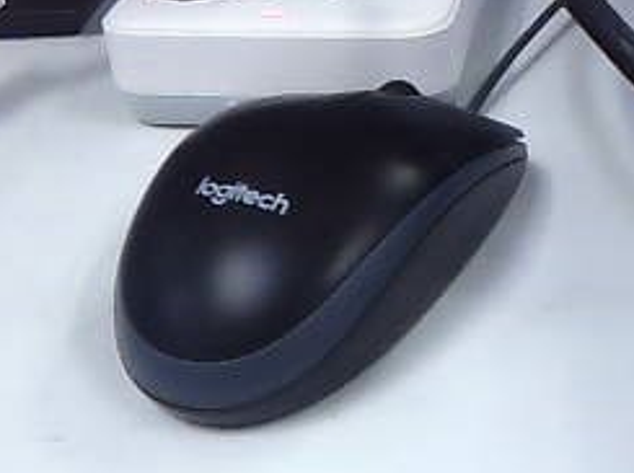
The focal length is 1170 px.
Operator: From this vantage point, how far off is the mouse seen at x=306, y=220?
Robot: approx. 214 millimeters
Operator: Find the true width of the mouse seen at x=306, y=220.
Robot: approx. 59 millimeters
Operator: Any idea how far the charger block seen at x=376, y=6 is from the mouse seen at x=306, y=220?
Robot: approx. 104 millimeters
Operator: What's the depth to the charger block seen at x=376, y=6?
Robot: approx. 298 millimeters
